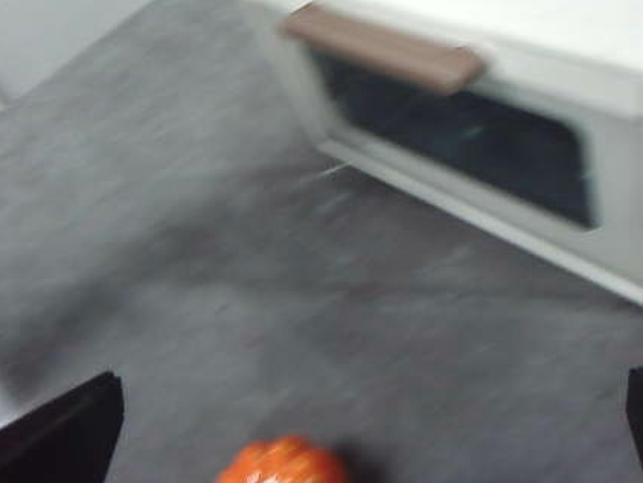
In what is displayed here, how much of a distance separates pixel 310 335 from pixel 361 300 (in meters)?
0.045

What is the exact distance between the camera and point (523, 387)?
412 millimetres

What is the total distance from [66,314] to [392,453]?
0.318 m

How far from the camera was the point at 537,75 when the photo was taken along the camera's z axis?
1.018ft

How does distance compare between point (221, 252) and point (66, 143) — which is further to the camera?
point (66, 143)

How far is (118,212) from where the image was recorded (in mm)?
660

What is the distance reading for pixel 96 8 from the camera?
56.71 inches

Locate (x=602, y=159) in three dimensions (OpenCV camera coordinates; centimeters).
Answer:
(13.6, -4.0, 32.3)

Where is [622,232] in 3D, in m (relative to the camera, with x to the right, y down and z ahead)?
(0.161, -0.005, 0.357)

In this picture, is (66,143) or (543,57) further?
(66,143)

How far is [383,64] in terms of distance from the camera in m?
0.356

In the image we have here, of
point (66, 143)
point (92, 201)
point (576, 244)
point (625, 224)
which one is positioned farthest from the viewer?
point (66, 143)

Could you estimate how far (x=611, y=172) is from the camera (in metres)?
0.326

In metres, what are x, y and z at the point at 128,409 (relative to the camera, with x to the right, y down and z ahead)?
(-0.138, 0.120, 0.510)

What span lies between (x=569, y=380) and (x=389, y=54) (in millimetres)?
220

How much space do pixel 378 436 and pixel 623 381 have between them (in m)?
0.151

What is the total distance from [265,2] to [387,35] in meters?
0.128

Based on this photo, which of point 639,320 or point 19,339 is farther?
point 19,339

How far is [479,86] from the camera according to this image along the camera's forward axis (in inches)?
13.78

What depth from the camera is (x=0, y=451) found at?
3.79 inches

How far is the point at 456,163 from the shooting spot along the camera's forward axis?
0.441 meters

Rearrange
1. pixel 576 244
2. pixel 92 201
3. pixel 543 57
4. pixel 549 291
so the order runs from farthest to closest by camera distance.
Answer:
pixel 92 201 > pixel 549 291 > pixel 576 244 > pixel 543 57

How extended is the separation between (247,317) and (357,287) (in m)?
0.087
